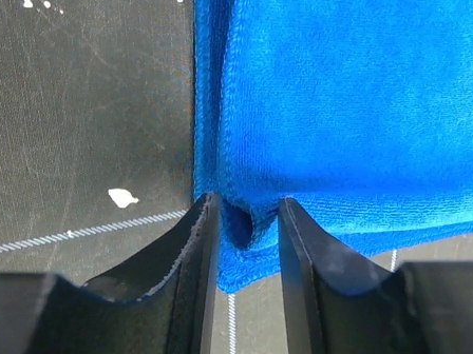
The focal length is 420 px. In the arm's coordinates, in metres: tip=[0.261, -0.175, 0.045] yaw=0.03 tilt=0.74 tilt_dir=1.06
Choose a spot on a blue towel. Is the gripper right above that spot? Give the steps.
Blue towel: at (396, 48)
Spot straight below the gripper: (223, 184)
Error right in the image ≈ 0.087 m
Error up in the image ≈ 0.053 m
Image right, in the arm's axes = (cos(yaw), sin(yaw)) = (cos(0.03), sin(0.03)) = (1.000, 0.030)
Image up, in the arm's axes = (-sin(yaw), cos(yaw)) = (-0.030, 1.000)
Move = error right × image right + error up × image up = 0.087 × (1.000, 0.030) + 0.053 × (-0.030, 1.000) = (0.085, 0.056) m
New position = tip + move = (0.261, -0.175) + (0.085, 0.056) = (0.346, -0.119) m
Distance to move = √(0.085² + 0.056²) = 0.102 m
Lined up (within 0.02 m)? 0.102 ≥ 0.02, so no
